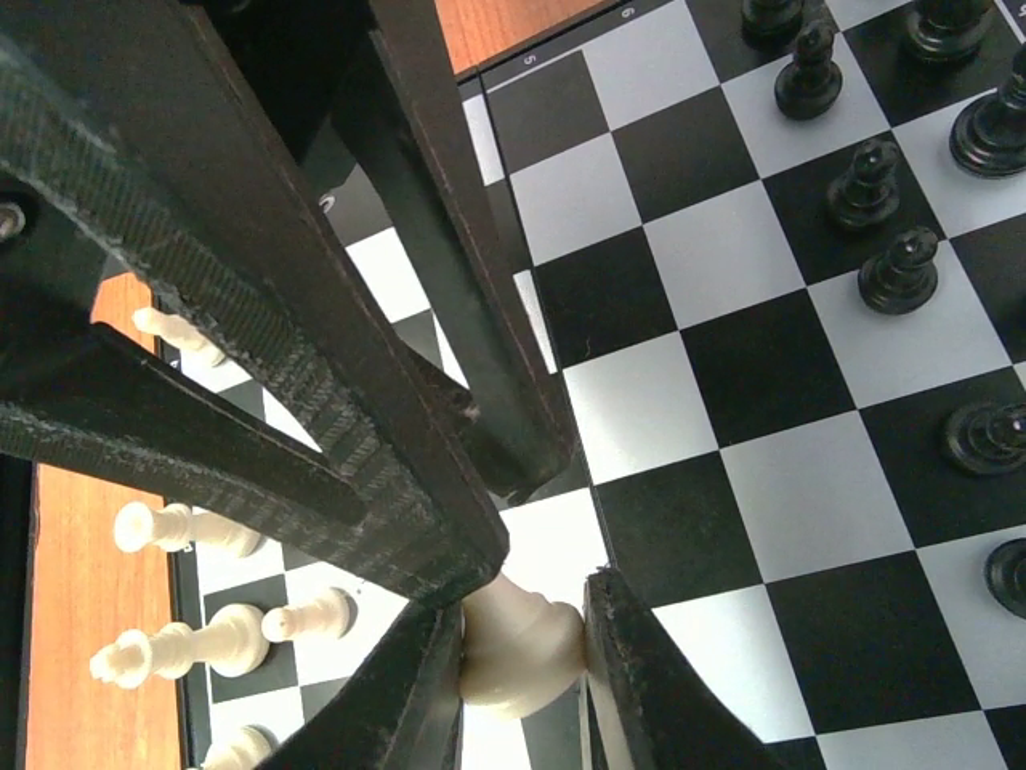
(1) Find the true width of the cream-white pawn at (521, 637). Give it in centimeters.
Solution: approx. 1.6 centimetres
(2) Depth of the board from the viewer? Give it in centimeters.
Solution: approx. 14.5 centimetres
